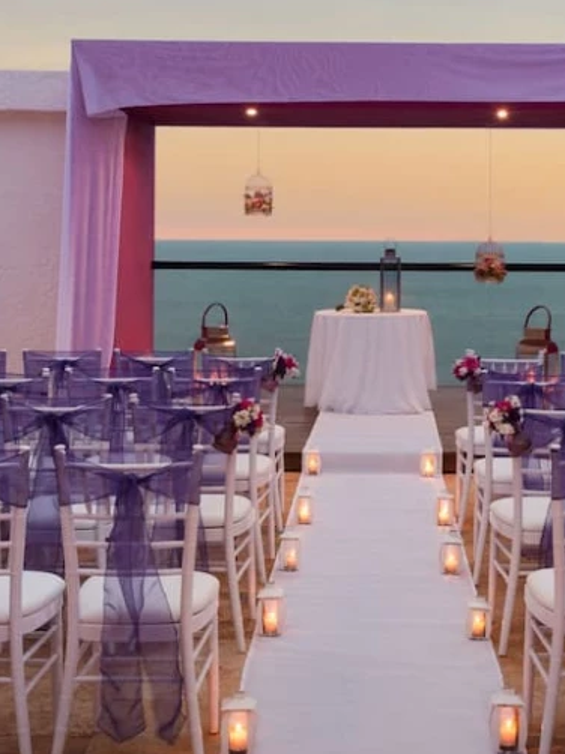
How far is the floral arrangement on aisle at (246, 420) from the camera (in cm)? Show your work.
Opposite edges: (250, 398), (250, 437)
Actual span ~ 13.2 cm
Span in pixels = 437 - 398 = 39 px
Focal length ~ 1160 px
Distance = focal length * actual span / span in pixels = 1160 * 13.2 / 39 = 392.6 cm
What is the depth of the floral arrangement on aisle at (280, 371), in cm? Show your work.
Opposite edges: (287, 352), (271, 390)
Actual span ~ 21.8 cm
Span in pixels = sqrt((287 - 271)**2 + (390 - 352)**2) = 41 px
Distance = focal length * actual span / span in pixels = 1160 * 21.8 / 41 = 616.8 cm
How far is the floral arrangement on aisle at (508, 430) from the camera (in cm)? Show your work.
Opposite edges: (504, 398), (519, 457)
Actual span ~ 21.8 cm
Span in pixels = sqrt((519 - 504)**2 + (457 - 398)**2) = 61 px
Distance = focal length * actual span / span in pixels = 1160 * 21.8 / 61 = 414.6 cm
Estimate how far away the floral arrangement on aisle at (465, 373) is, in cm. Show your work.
Opposite edges: (468, 350), (468, 391)
Actual span ~ 20.9 cm
Span in pixels = 391 - 350 = 41 px
Distance = focal length * actual span / span in pixels = 1160 * 20.9 / 41 = 591.3 cm
